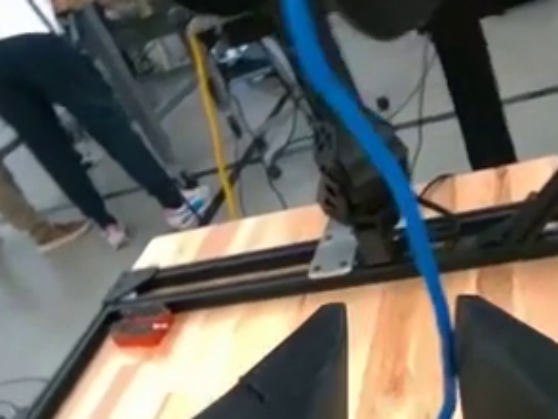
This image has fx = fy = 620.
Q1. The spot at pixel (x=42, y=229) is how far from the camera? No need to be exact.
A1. 11ft

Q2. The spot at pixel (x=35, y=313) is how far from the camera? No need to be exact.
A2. 9ft

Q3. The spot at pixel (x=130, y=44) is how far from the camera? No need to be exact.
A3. 11ft

